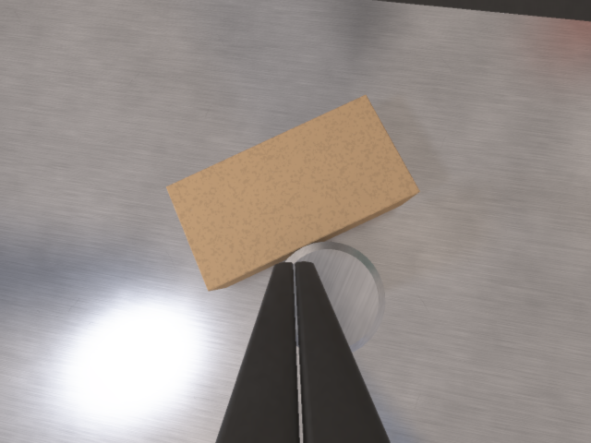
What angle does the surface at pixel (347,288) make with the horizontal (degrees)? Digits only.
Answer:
0
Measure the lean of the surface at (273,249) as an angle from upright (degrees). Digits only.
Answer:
90
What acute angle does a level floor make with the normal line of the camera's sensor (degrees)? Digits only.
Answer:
80
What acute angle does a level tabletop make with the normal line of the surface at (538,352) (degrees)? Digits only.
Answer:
90
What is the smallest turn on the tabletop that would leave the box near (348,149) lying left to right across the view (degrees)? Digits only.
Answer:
25
